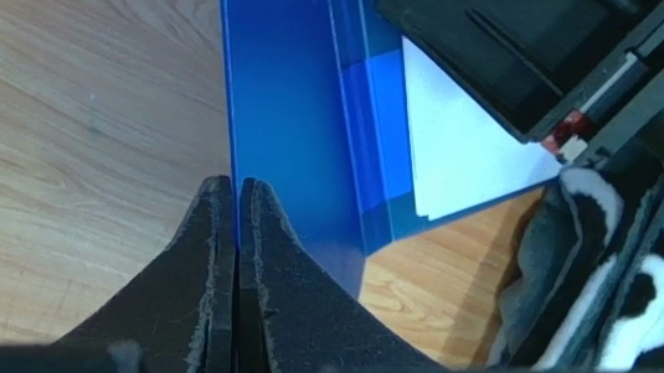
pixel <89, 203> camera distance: 32 cm
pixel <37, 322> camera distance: 33 cm
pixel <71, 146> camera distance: 31 cm
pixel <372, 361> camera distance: 8 cm
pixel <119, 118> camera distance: 31 cm
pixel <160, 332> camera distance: 8 cm
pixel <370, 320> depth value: 9 cm
